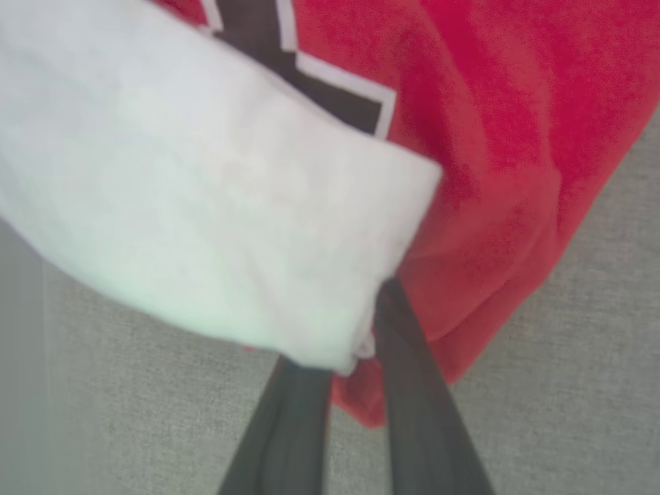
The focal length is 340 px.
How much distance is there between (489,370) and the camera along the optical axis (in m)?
0.111

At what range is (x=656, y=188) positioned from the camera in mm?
92

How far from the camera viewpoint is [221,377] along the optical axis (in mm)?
143

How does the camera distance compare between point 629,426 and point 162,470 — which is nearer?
point 629,426

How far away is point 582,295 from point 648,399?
43mm

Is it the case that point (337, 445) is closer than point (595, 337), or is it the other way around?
point (595, 337)

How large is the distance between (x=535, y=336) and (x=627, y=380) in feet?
0.111

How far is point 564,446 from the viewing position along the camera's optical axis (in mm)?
107

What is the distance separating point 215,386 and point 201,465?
0.130 feet

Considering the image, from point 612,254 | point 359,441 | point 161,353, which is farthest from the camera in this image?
point 161,353

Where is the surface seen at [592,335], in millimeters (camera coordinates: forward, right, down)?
(101, 87, 30)

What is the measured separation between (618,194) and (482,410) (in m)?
0.086

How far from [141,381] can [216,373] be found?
3.9 centimetres

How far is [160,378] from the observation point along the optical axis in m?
0.153

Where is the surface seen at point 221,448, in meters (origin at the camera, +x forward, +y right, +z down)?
(0.147, -0.045, 0.084)

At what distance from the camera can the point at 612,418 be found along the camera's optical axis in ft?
0.335

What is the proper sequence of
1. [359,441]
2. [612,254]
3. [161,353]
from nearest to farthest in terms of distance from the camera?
[612,254]
[359,441]
[161,353]

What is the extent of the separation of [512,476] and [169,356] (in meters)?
0.142

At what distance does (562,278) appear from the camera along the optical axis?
102mm

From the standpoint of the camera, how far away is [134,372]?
0.157 m

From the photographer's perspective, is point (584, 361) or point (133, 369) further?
point (133, 369)

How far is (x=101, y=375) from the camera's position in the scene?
16.2cm

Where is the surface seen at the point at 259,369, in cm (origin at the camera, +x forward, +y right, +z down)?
(13.6, -2.7, 4.8)
